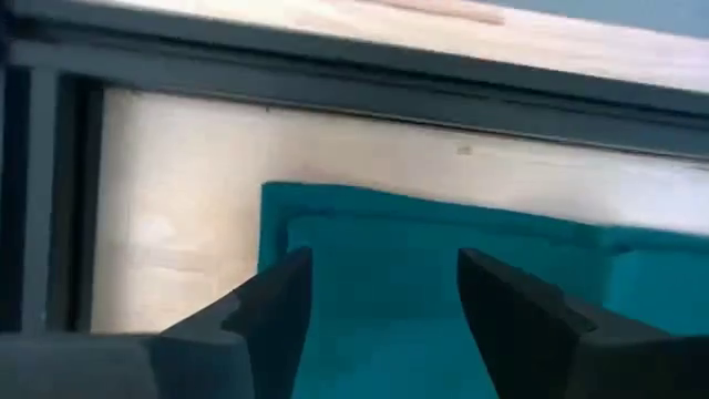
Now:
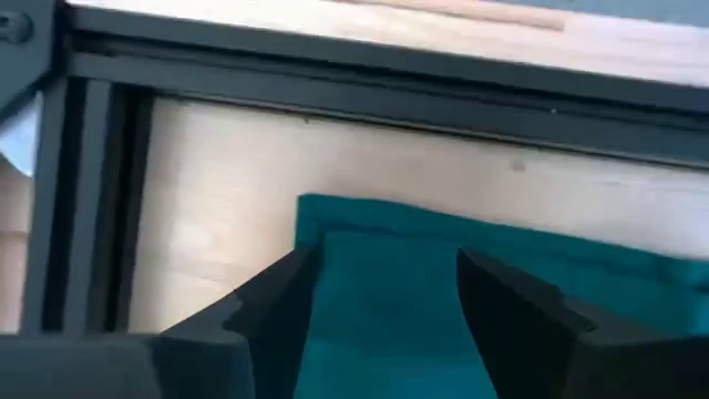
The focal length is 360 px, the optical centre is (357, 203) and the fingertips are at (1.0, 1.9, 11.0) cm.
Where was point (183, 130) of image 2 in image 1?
[137, 121]
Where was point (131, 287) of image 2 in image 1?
[92, 281]
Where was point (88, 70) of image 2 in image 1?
[28, 59]
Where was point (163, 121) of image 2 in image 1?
[115, 112]
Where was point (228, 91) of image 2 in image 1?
[183, 82]
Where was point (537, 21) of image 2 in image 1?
[478, 15]
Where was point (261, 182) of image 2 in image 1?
[222, 171]
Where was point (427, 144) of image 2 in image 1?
[381, 131]
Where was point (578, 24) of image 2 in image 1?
[515, 19]
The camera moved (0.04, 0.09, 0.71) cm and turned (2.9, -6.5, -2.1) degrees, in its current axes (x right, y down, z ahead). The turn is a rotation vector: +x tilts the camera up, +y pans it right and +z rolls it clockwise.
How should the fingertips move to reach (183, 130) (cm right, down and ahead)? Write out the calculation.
In image 1: (137, 121)
Lens distortion: small
Without the rotation = (137, 121) rotated by (-2.9, 6.5, 2.1) degrees = (194, 137)
Disparity in x = 194 - 183 = 11 px
Pixels from centre = 194 - 357 = -163 px
Depth = (focal length * move right - pixels from centre * move ahead) / disparity = (360 * 0.04 - (-163) * 0.71) / 11 = (14.4 - (-115.73)) / 11 = 130.13 / 11 = 11.8 cm
Right of the camera = (x - centre x) * depth / focal length = (183 - 357) * 11.8 / 360 = -5.7 cm
Down from the camera = (y - centre y) * depth / focal length = (130 - 203) * 11.8 / 360 = -2.4 cm
Offset = (right, down, depth) - fingertips = (-5.7, -2.4, 11.8) - (1.0, 1.9, 11.0) = (-6.7, -4.3, 0.8) cm
Is that point where the fingertips would close? no
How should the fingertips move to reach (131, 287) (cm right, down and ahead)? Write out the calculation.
In image 1: (92, 281)
Lens distortion: small
Without the rotation = (92, 281) rotated by (-2.9, 6.5, 2.1) degrees = (145, 285)
Disparity in x = 145 - 131 = 14 px
Pixels from centre = 145 - 357 = -212 px
Depth = (focal length * move right - pixels from centre * move ahead) / disparity = (360 * 0.04 - (-212) * 0.71) / 14 = (14.4 - (-150.52)) / 14 = 164.92 / 14 = 11.8 cm
Right of the camera = (x - centre x) * depth / focal length = (131 - 357) * 11.8 / 360 = -7.4 cm
Down from the camera = (y - centre y) * depth / focal length = (287 - 203) * 11.8 / 360 = 2.8 cm
Offset = (right, down, depth) - fingertips = (-7.4, 2.8, 11.8) - (1.0, 1.9, 11.0) = (-8.4, 0.9, 0.8) cm
Is that point where the fingertips would close? no
